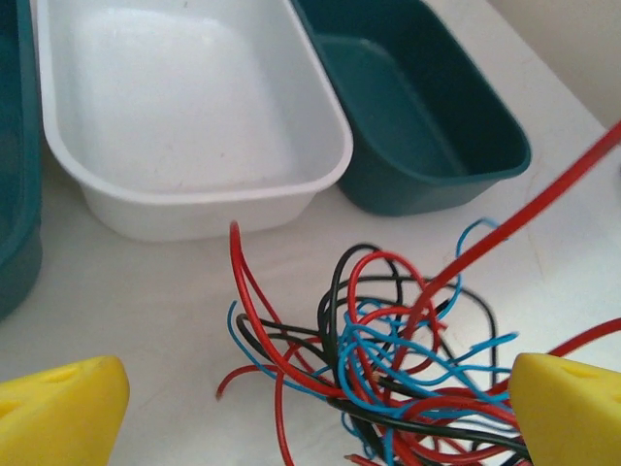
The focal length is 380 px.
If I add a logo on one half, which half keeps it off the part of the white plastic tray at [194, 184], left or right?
right
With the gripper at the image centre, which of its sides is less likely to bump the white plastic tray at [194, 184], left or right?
right
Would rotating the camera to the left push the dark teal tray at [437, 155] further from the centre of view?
yes
